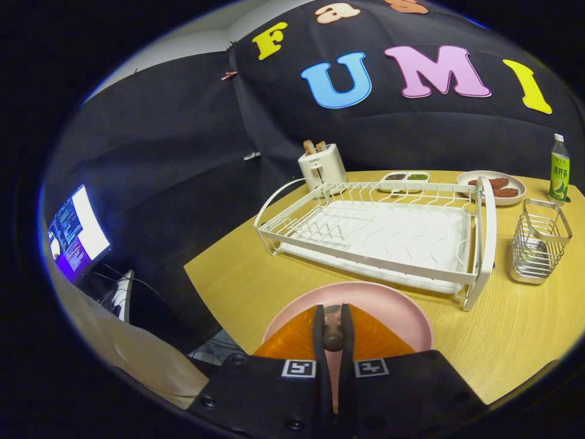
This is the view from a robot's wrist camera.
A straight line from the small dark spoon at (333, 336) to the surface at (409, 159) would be 30 inches long.
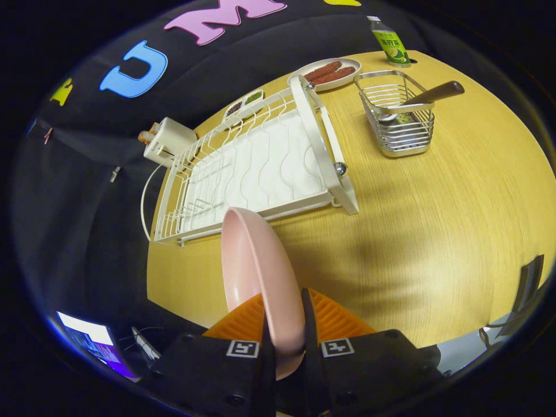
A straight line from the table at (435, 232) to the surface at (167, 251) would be 22 inches long.
